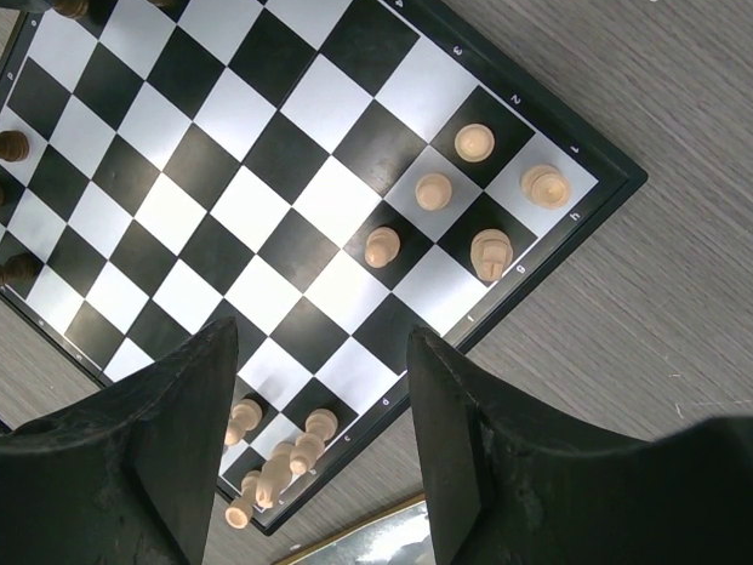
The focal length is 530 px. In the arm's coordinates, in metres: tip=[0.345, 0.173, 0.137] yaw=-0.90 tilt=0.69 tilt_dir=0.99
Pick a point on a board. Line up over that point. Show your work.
Board: pixel (238, 117)
Where the gripper would land: (371, 270)
Gap right in the image ≈ -0.070 m
Gap up in the image ≈ 0.067 m
Image right, in the arm's axes = (cos(yaw), sin(yaw)) = (cos(-0.90), sin(-0.90)) = (0.622, -0.783)
Image up, in the arm's axes = (-sin(yaw), cos(yaw)) = (0.783, 0.622)
Move = gap right * image right + gap up * image up = -0.070 * (0.622, -0.783) + 0.067 * (0.783, 0.622) = (0.009, 0.096) m
New position = tip + move = (0.345, 0.173) + (0.009, 0.096) = (0.354, 0.269) m
Distance to move = sqrt(0.009^2 + 0.096^2) = 0.096 m
Already lined up (within 0.02 m)? 0.096 >= 0.02, so no
